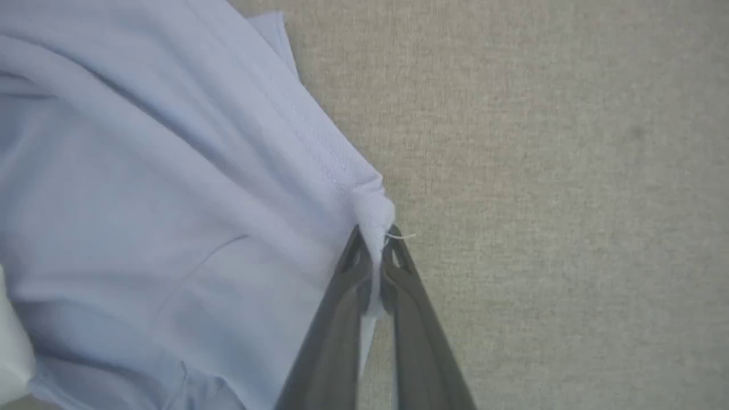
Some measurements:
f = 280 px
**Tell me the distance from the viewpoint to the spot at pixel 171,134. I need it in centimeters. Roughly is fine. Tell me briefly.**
About 13 cm from the camera.

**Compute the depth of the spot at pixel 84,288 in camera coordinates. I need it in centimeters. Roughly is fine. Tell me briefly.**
About 14 cm from the camera.

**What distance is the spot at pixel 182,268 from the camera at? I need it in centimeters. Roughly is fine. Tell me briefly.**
Its depth is about 14 cm.

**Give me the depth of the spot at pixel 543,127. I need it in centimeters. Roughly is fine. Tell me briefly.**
Approximately 14 cm.

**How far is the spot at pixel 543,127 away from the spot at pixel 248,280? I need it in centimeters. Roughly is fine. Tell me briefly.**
I get 16 cm.

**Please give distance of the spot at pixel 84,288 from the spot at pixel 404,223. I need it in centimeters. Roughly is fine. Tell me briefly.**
Around 17 cm, point to point.

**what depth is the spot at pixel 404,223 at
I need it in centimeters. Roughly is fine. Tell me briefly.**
Around 14 cm.

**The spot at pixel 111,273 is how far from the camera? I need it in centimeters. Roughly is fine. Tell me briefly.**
Roughly 14 cm from the viewpoint.

